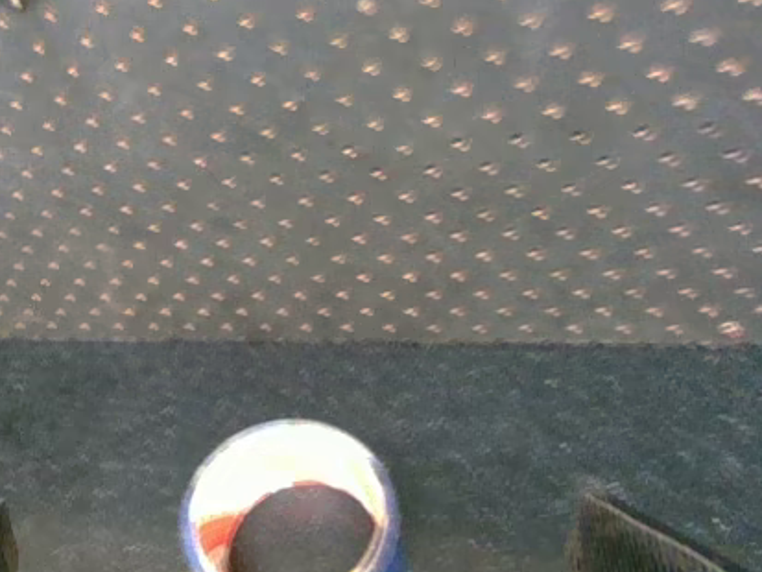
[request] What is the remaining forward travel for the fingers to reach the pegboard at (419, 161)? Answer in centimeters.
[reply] Around 21.3 cm to go.
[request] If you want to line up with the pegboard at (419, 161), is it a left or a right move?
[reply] Going by the photo, right.
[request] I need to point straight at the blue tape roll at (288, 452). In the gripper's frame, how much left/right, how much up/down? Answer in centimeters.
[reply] Shift 0.5 cm left and 11.9 cm down.
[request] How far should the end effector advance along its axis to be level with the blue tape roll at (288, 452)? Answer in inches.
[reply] 6.0 in forward.
